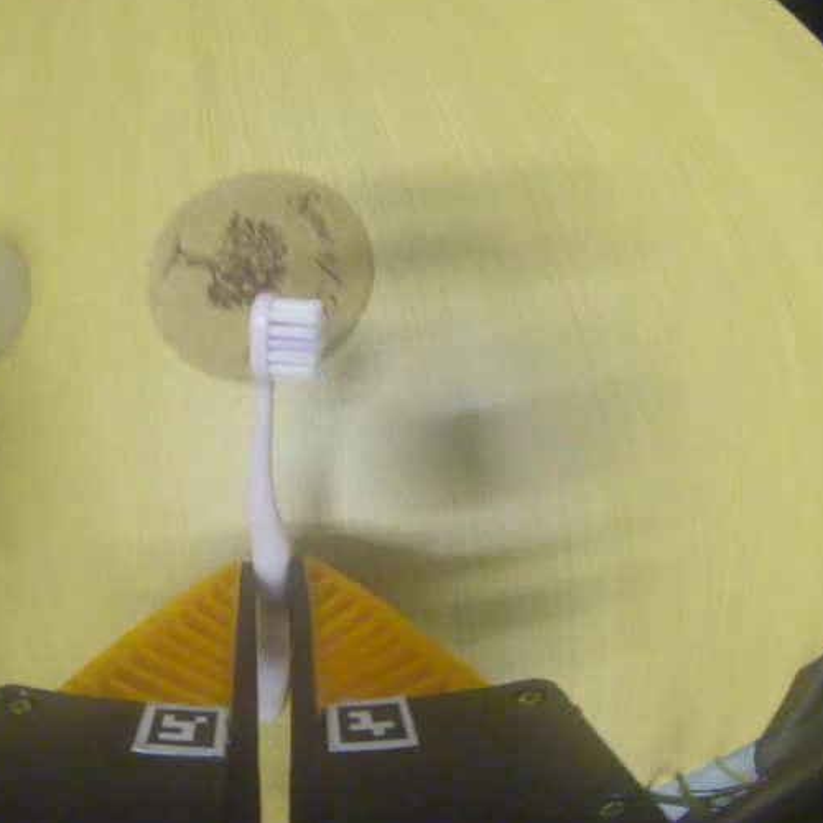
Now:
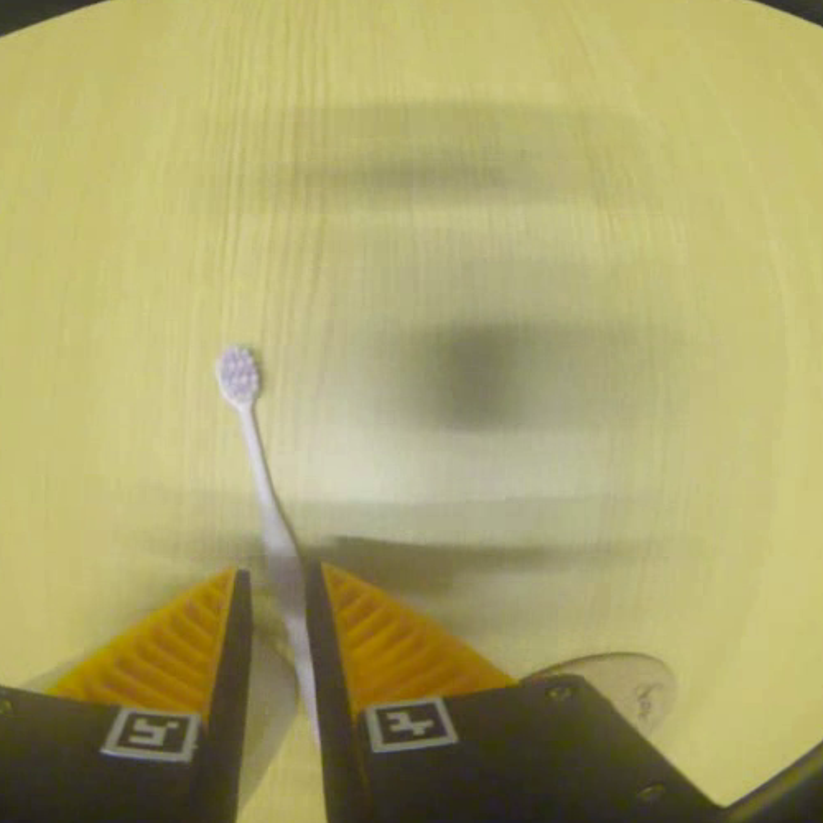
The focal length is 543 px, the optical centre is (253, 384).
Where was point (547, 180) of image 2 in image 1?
out of view
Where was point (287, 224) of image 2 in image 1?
[25, 43]
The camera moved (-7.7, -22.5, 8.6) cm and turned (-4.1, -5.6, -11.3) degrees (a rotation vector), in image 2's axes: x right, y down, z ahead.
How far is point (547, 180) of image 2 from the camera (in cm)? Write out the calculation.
Same point in image 1: out of view, so can't triangulate
Depth by eye: about 13.8 cm
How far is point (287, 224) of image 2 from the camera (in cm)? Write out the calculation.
Same point in image 1: (25, 43)
Lens distortion: too large to triangulate
Depth by eye: about 16.0 cm
